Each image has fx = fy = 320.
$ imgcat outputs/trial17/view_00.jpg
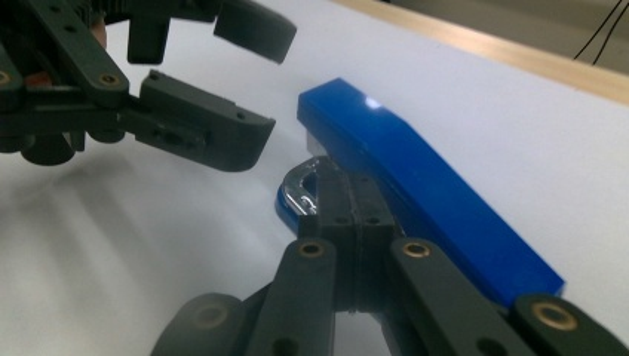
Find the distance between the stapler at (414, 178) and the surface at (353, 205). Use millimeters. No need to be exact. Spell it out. Forty-three millimetres
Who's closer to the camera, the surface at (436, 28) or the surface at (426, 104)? The surface at (426, 104)
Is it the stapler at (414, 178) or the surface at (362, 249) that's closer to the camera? The surface at (362, 249)
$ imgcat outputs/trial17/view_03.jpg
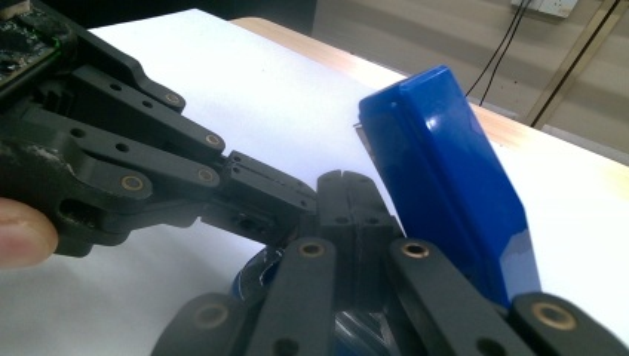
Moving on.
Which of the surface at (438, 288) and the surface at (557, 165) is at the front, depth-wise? The surface at (438, 288)
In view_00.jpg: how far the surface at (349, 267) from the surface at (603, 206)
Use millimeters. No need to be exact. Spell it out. One hundred sixty-three millimetres
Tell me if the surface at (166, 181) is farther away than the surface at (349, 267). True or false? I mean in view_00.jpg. True
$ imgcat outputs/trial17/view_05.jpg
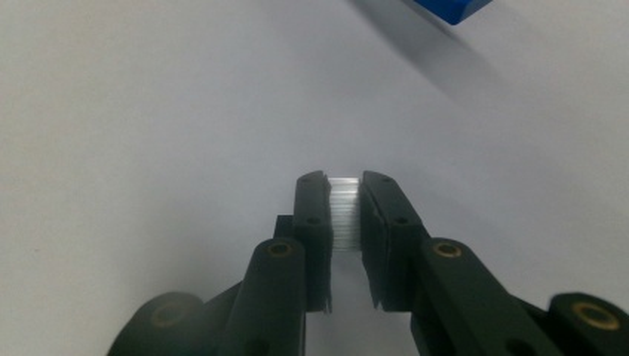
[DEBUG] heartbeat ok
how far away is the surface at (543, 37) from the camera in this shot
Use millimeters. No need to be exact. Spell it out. One hundred forty-three millimetres
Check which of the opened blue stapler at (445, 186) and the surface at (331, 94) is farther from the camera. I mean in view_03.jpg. The surface at (331, 94)
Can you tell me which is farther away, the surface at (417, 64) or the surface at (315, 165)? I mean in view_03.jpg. The surface at (417, 64)
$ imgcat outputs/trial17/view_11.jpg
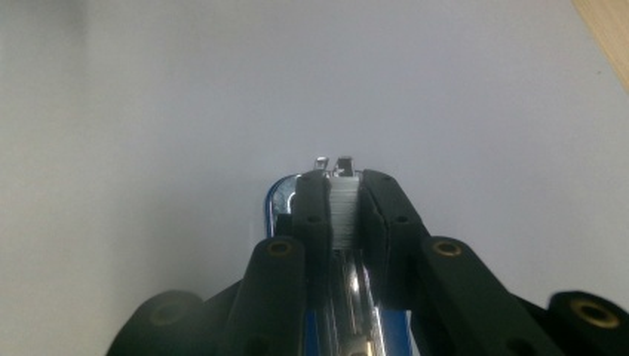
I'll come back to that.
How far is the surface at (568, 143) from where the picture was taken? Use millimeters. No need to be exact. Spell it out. One hundred eighty-four millimetres
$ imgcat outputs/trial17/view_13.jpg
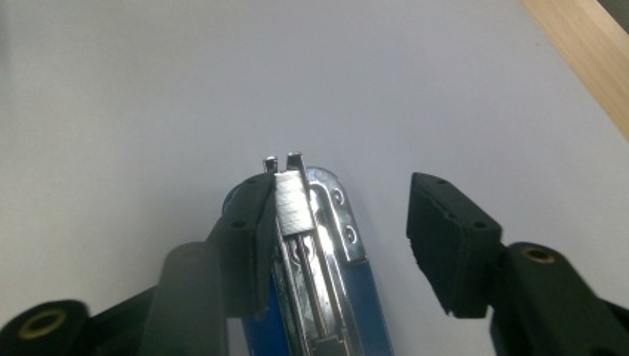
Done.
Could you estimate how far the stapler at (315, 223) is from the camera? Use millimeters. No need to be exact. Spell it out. One hundred twenty millimetres
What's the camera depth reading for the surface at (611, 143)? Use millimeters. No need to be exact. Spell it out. One hundred eighty-four millimetres
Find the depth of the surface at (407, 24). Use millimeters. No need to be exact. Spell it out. Two hundred ten millimetres
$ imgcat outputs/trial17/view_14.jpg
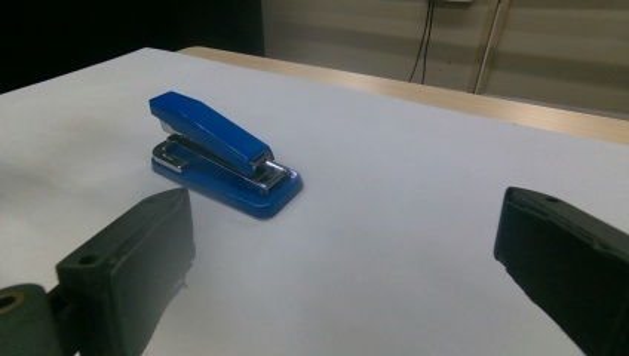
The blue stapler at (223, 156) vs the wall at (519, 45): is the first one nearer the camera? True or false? True
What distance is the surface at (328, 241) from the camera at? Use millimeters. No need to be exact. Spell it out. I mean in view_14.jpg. Two hundred six millimetres
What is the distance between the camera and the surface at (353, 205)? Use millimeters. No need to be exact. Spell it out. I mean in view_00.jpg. Seventy-two millimetres
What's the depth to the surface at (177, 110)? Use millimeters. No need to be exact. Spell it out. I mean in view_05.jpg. One hundred forty-three millimetres
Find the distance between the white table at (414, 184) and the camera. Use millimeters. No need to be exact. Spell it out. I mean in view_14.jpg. Two hundred forty-five millimetres
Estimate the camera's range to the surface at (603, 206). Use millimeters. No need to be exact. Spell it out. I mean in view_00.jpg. One hundred fifty-seven millimetres
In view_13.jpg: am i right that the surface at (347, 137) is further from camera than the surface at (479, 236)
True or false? True
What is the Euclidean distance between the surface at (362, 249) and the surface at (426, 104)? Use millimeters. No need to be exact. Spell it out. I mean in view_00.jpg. One hundred eighty-six millimetres
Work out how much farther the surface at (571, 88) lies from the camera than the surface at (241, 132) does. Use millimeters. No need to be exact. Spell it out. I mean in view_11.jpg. Twenty-six millimetres
